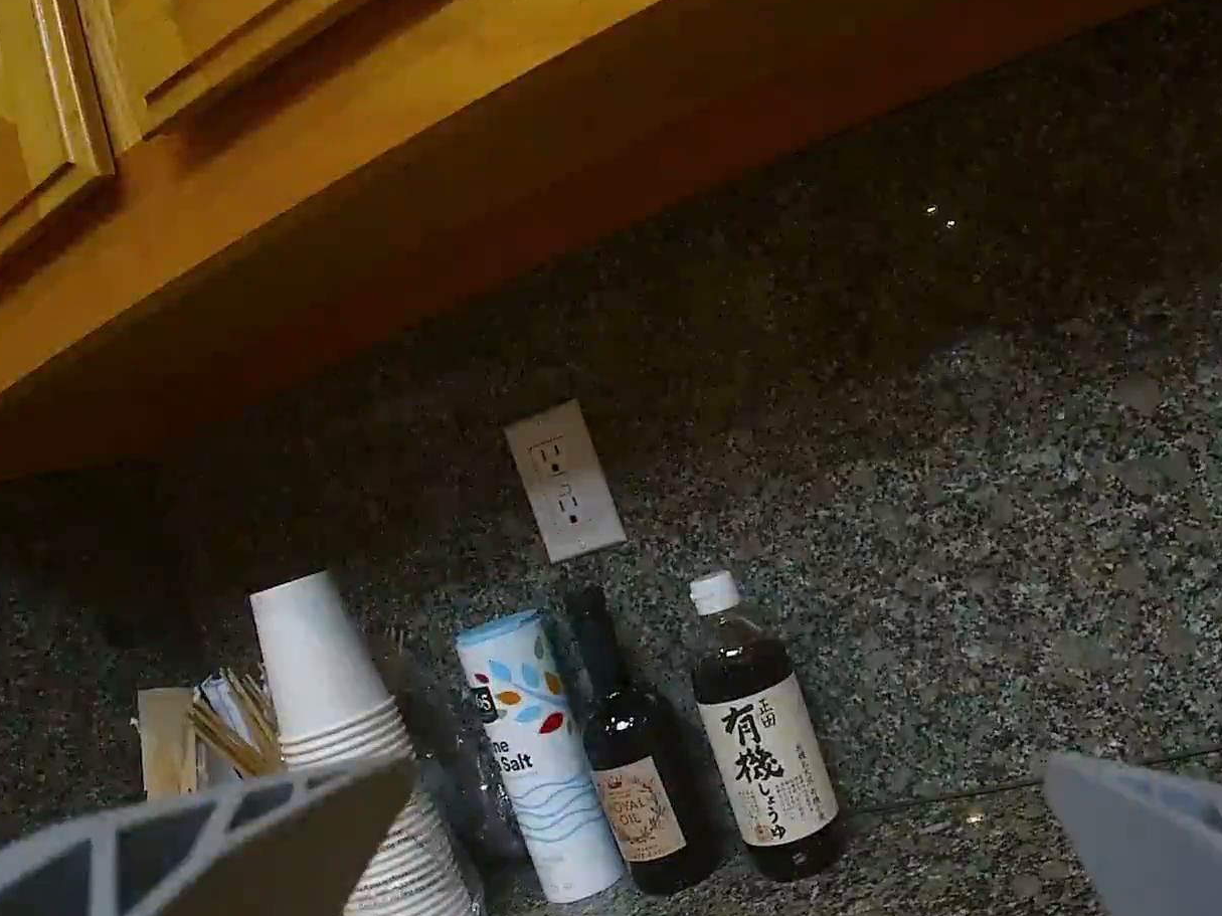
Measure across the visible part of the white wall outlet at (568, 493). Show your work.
True size: about 11.1 cm
Endpoints: (540, 413), (589, 550)
Size in pixels = sqrt((589 - 540)^2 + (550 - 413)^2) = 145 px
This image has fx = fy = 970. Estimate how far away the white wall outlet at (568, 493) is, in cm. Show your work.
Depth = focal length * true size / size in pixels = 970 * 11.1 / 145 = 74.3 cm
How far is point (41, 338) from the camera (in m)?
0.529
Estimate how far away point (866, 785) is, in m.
0.695
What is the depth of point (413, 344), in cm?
76.4
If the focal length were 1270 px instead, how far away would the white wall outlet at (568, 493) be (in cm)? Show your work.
Depth = focal length * true size / size in pixels = 1270 * 11.1 / 145 = 97.2 cm
